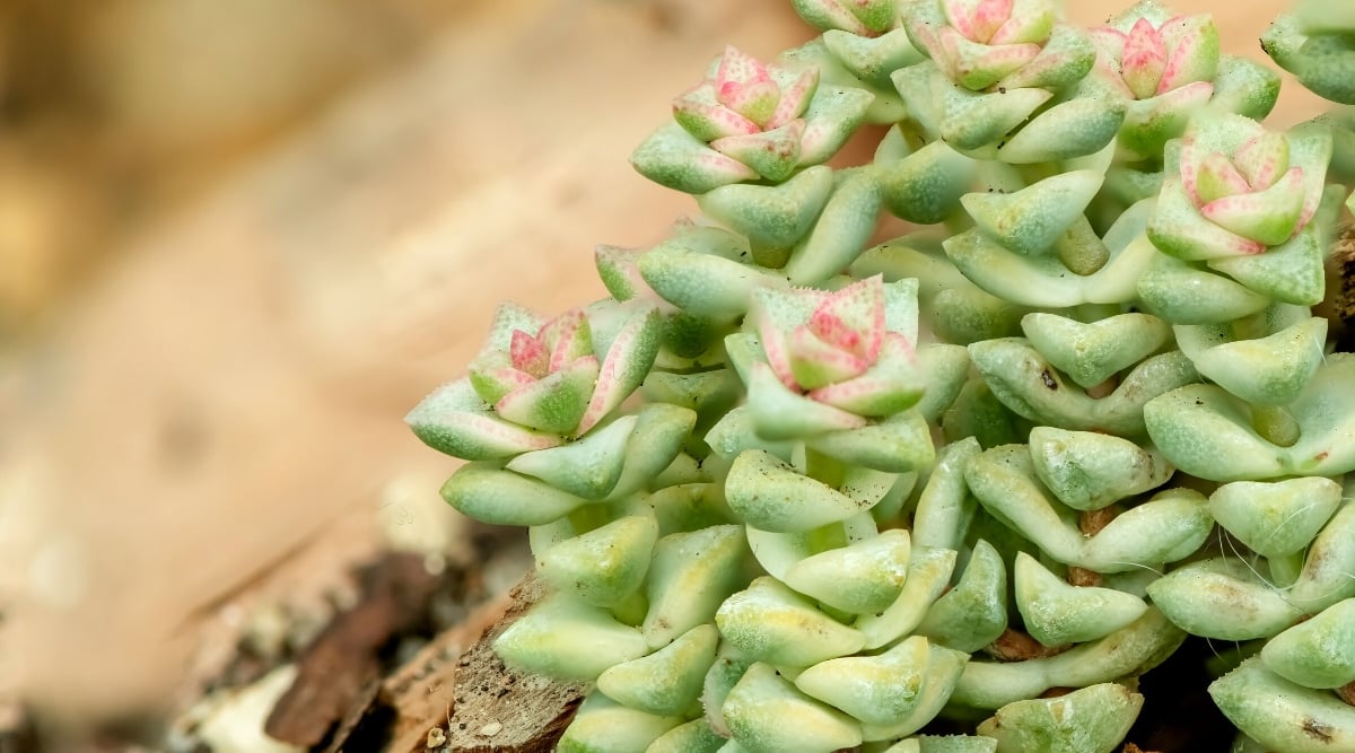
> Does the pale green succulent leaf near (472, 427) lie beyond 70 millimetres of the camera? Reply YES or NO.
YES
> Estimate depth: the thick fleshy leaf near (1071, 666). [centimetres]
Approximately 12.5 centimetres.
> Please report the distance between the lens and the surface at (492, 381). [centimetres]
I'd say 12.3 centimetres.
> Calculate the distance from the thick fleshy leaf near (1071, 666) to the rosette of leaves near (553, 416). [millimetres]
Roughly 34 millimetres.
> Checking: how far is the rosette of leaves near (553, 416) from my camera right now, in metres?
0.121 metres from the camera.
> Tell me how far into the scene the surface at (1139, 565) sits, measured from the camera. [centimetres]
Its depth is about 12.2 centimetres.
